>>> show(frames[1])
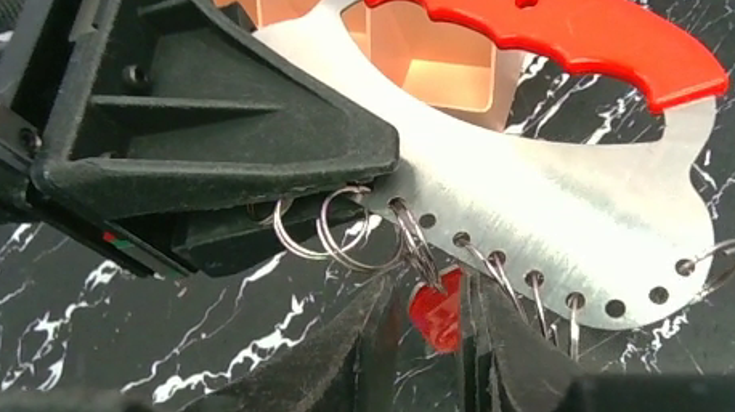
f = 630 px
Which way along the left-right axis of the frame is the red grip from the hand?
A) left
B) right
B)
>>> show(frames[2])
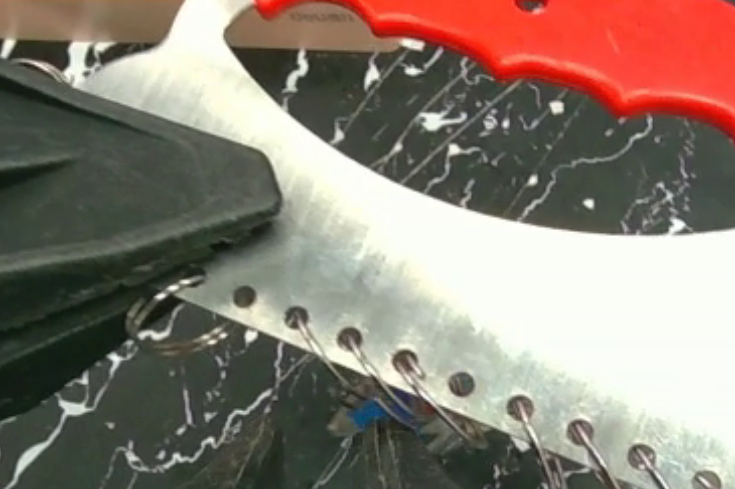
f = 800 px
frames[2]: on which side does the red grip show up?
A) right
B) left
A)
